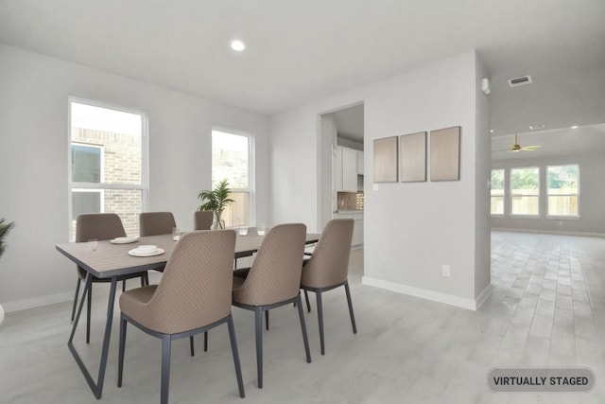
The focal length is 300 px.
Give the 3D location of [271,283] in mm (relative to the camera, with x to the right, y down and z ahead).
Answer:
(-192, 509, 1867)

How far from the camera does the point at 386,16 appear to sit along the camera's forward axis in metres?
2.44

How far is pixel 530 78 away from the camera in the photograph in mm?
3584

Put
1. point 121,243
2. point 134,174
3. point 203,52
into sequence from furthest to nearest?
point 134,174, point 203,52, point 121,243

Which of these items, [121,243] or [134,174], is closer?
[121,243]

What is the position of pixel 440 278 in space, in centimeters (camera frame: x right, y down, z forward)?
(149, 83, 323)

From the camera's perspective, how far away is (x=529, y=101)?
4520mm

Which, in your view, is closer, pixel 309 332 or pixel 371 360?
pixel 371 360

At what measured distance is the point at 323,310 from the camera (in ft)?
9.64

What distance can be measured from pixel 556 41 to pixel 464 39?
835mm

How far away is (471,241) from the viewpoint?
3021 millimetres

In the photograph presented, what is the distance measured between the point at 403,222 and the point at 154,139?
11.0 feet

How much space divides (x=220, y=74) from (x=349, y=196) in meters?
4.19

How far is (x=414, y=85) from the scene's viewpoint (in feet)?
11.2

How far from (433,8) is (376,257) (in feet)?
8.71

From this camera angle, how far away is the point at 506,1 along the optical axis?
2.24 metres

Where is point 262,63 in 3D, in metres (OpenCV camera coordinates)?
(-0.45, -1.53, 3.31)

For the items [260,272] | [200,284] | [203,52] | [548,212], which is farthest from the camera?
[548,212]

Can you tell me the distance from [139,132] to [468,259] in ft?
13.7

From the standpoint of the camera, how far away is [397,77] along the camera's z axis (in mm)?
3568

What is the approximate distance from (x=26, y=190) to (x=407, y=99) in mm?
4195

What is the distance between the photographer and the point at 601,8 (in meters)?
2.27

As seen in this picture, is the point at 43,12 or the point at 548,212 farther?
the point at 548,212
